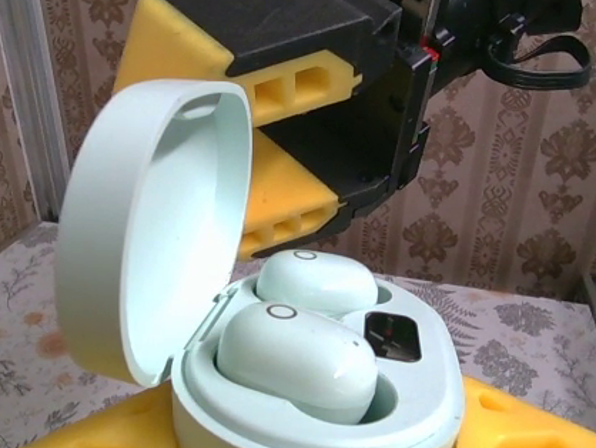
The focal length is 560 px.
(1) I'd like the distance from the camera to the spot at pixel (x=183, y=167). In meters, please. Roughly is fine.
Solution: The depth is 0.10 m.
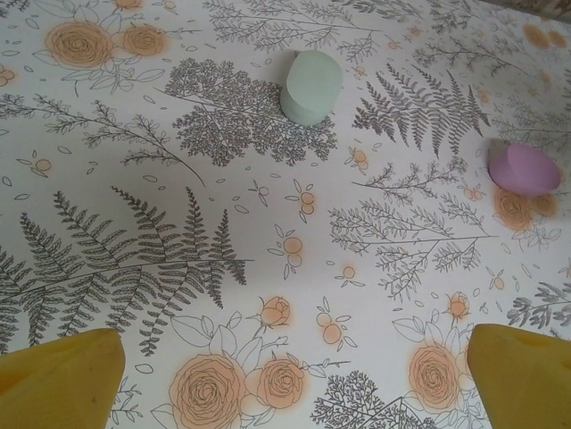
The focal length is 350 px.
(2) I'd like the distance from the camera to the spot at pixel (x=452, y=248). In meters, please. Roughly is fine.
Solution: The depth is 0.27 m.
